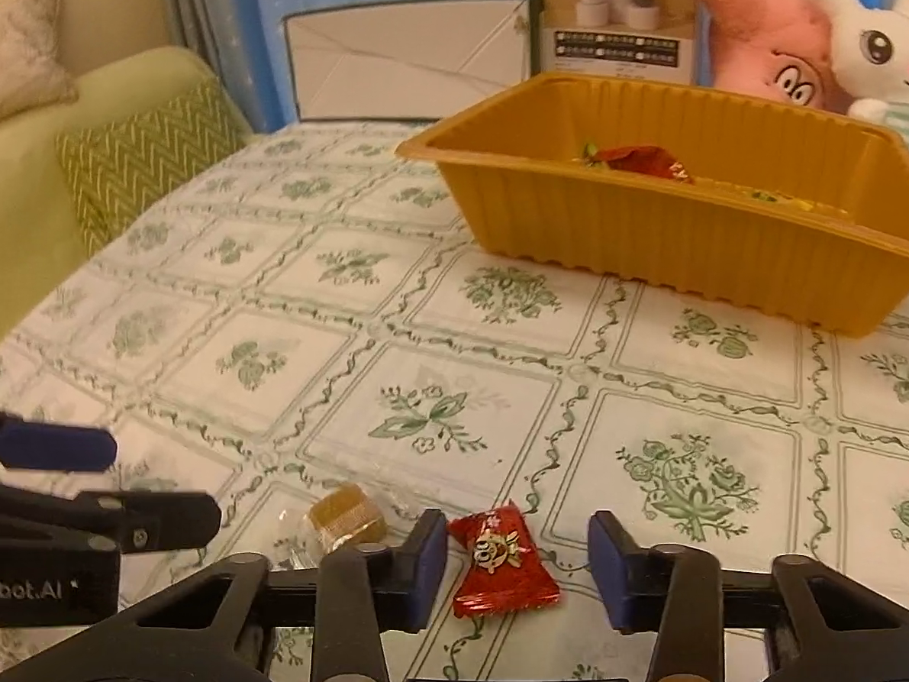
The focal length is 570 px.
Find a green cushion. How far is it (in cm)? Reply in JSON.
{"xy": [120, 166], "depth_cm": 88.4}
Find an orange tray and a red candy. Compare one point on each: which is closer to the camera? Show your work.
Orange tray: at (833, 256), depth ≈ 21.0 cm
Red candy: at (507, 577), depth ≈ 15.8 cm
Comparison: 15.8 < 21.0
Closer to the camera: red candy
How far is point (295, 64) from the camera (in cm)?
50.6
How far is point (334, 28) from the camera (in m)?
0.47
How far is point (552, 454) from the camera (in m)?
0.21
